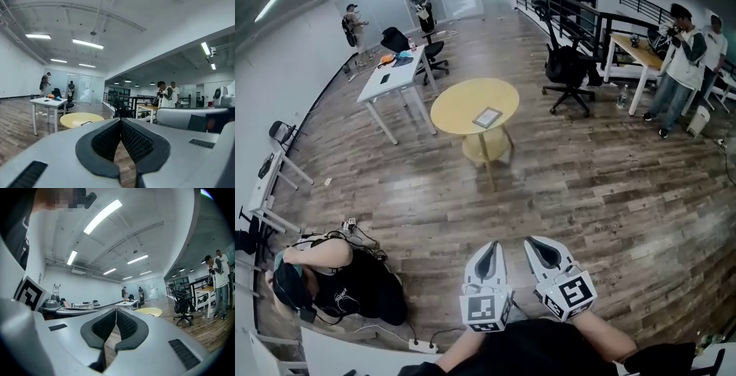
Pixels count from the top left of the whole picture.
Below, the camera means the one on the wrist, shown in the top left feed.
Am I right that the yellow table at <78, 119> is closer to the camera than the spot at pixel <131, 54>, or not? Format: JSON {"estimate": true}
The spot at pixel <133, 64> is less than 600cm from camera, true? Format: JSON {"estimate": true}
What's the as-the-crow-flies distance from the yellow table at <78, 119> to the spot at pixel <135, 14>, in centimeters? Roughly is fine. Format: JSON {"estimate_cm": 300}
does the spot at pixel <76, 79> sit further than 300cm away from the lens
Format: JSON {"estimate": true}
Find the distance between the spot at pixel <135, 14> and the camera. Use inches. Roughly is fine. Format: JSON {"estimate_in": 62}
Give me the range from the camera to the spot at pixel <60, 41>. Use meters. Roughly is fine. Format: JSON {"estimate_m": 3.35}
